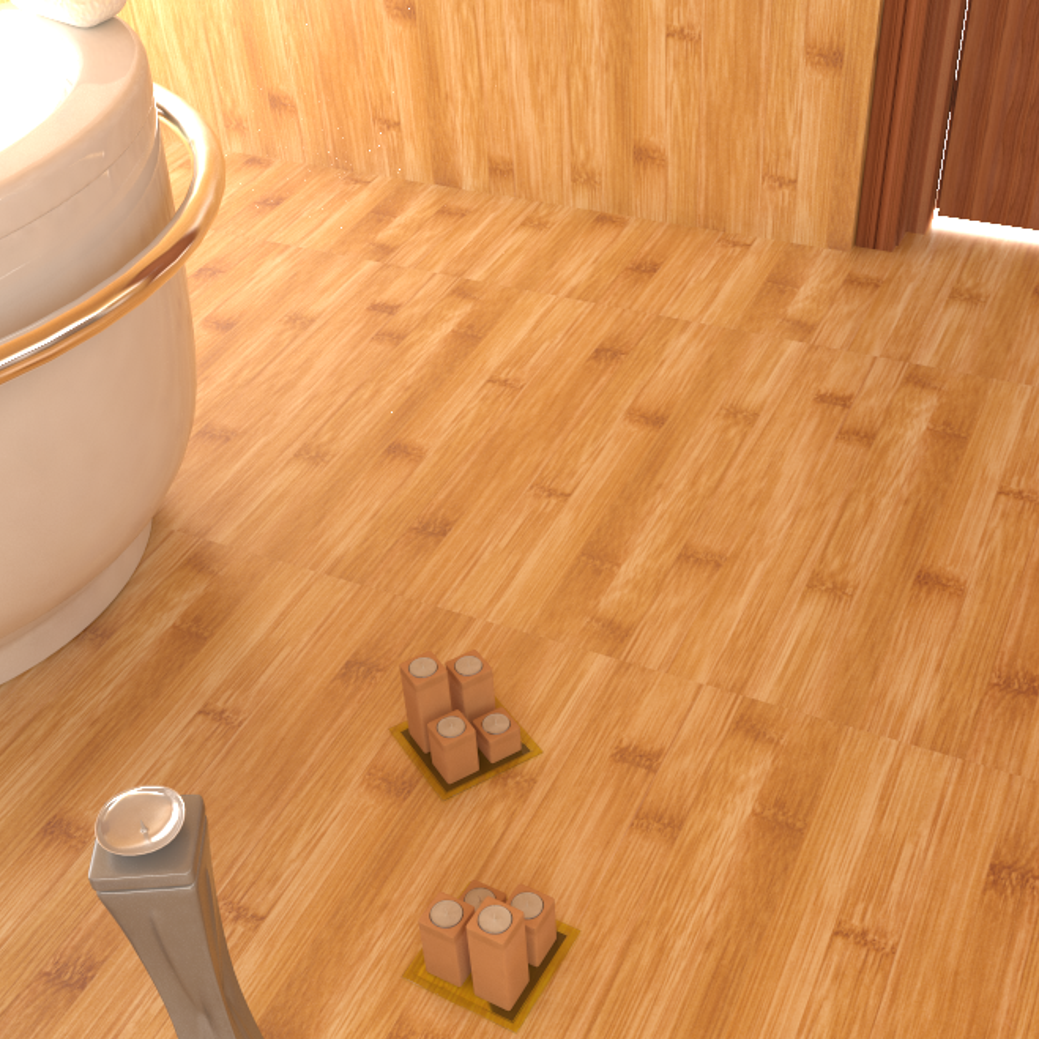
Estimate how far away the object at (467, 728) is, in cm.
169.2
